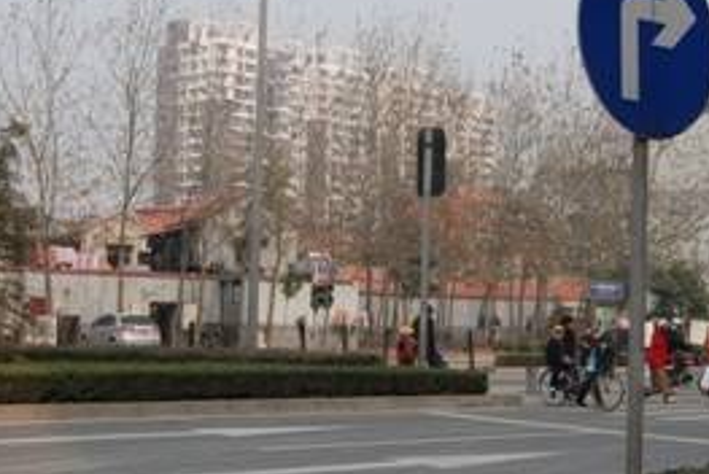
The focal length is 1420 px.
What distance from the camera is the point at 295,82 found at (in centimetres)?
4984

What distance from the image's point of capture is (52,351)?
2677 cm

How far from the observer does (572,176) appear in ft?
161

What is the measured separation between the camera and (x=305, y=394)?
892 inches

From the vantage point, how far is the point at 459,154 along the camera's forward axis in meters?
50.3

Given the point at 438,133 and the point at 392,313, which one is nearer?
the point at 438,133

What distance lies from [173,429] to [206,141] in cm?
2458

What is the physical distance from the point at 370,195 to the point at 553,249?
6.82 m

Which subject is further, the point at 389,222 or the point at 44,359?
the point at 389,222

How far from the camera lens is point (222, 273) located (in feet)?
169

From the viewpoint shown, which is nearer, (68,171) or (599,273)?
(68,171)

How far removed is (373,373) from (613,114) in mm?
17546

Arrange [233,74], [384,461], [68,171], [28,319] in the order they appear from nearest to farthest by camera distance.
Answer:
1. [384,461]
2. [28,319]
3. [68,171]
4. [233,74]

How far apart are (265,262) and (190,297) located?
401 centimetres

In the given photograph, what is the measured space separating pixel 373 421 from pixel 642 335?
13381mm

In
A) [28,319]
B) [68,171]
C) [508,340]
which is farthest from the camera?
[508,340]

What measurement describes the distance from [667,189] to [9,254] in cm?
3329

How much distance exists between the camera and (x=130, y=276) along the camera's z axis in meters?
57.8

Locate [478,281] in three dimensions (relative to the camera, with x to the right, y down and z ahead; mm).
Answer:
(4854, 1742, 55375)

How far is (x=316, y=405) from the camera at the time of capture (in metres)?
22.5

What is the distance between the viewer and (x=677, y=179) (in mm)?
54823

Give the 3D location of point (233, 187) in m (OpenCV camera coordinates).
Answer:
(-3.95, -1.63, 46.31)

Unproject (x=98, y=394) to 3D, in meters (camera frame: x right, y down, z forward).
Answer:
(-3.66, 2.26, 20.34)
